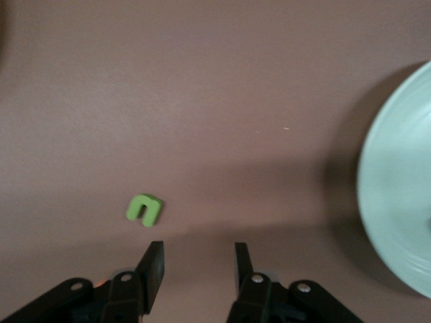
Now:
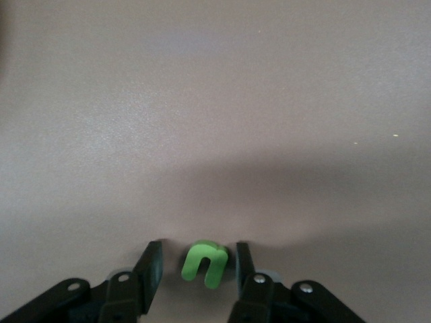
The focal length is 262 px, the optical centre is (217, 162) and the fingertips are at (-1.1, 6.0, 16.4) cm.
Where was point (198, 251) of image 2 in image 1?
[138, 200]
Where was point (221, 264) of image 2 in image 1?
[154, 210]
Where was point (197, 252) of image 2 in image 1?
[138, 200]
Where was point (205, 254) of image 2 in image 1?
[143, 202]
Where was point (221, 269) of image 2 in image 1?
[155, 213]
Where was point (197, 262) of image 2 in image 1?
[137, 208]
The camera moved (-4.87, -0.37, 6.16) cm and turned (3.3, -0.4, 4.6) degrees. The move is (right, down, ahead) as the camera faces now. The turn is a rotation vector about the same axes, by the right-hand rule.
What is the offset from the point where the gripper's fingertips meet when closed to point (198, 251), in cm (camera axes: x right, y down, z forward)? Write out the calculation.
Match in image 1: (138, 200)
Lens distortion: small
With the camera's turn undone = (138, 200) rotated by (-3.3, 0.4, -4.6) degrees = (143, 222)
Disparity in x = 143 - 198 = -55 px
Pixels from centre = 143 - 217 = -74 px
Depth = (focal length * move right - pixels from centre * move ahead) / disparity = (262 * (-4.87) - (-74) * 6.16) / (-55) = (-1275.94 - (-455.84)) / (-55) = -820.1 / (-55) = 14.9 cm
Right of the camera = (x - centre x) * depth / focal length = (198 - 217) * 14.9 / 262 = -1.1 cm
Down from the camera = (y - centre y) * depth / focal length = (251 - 162) * 14.9 / 262 = 5.1 cm
From the fingertips = (right, down, depth) - fingertips = (-1.1, 5.1, 14.9) - (-1.1, 6.0, 16.4) = (0.0, -0.9, -1.5) cm
Would closing now pinch that exact spot? maybe
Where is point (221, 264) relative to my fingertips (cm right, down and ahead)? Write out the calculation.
Match in image 1: (154, 210)
Lens distortion: small
With the camera's turn undone = (154, 210) rotated by (-3.3, 0.4, -4.6) degrees = (160, 231)
Disparity in x = 160 - 221 = -61 px
Pixels from centre = 160 - 217 = -57 px
Depth = (focal length * move right - pixels from centre * move ahead) / disparity = (262 * (-4.87) - (-57) * 6.16) / (-61) = (-1275.94 - (-351.12)) / (-61) = -924.82 / (-61) = 15.2 cm
Right of the camera = (x - centre x) * depth / focal length = (221 - 217) * 15.2 / 262 = 0.2 cm
Down from the camera = (y - centre y) * depth / focal length = (264 - 162) * 15.2 / 262 = 5.9 cm
From the fingertips = (right, down, depth) - fingertips = (0.2, 5.9, 15.2) - (-1.1, 6.0, 16.4) = (1.3, -0.1, -1.2) cm
Would closing now pinch that exact spot? yes
